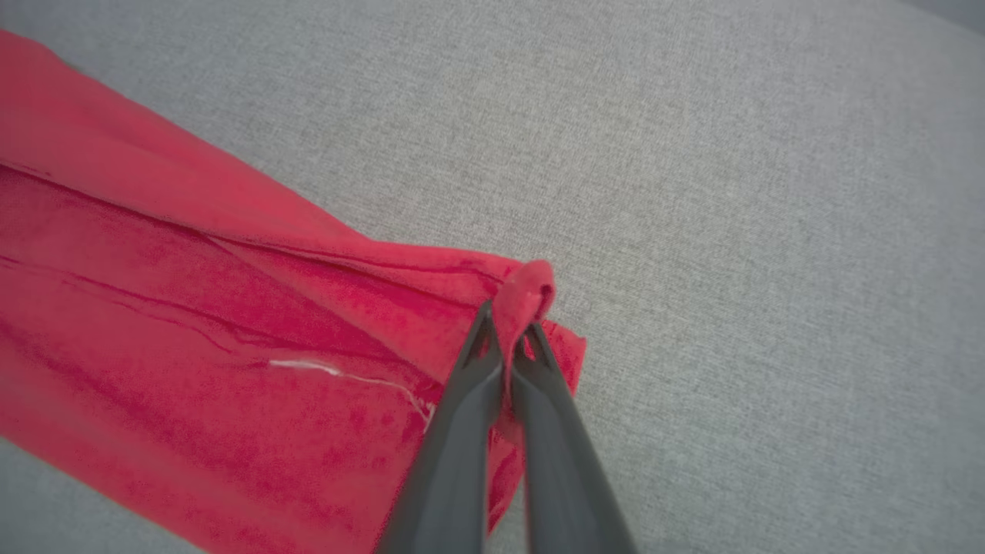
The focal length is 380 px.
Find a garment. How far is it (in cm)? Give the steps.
Pixel: (231, 337)
Edge pixels: (129, 507), (270, 179)
Size in the image = √((270 - 129)² + (507 - 179)²) = 357 px
True size ≈ 13.9 cm
Depth = focal length × true size / size in the image = 380 × 13.9 / 357 = 14.8 cm
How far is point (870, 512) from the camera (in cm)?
13.9
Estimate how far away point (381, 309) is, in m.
0.15
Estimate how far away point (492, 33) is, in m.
0.20
